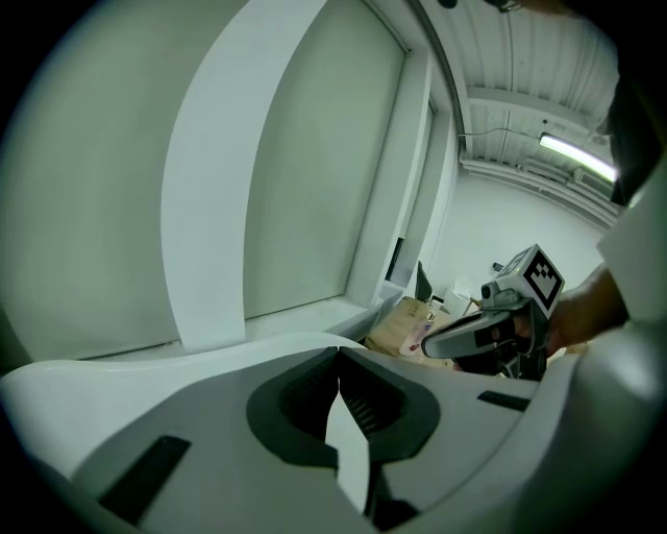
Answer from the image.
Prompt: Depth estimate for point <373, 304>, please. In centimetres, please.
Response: 118.2 centimetres

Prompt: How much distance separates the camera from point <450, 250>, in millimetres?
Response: 2526 millimetres

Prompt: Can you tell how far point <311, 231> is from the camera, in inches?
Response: 30.4 inches

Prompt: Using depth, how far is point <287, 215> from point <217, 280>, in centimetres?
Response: 39.6 centimetres

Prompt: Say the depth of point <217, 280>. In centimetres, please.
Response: 37.5 centimetres

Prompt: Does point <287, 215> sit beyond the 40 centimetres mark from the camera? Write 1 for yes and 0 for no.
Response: 1

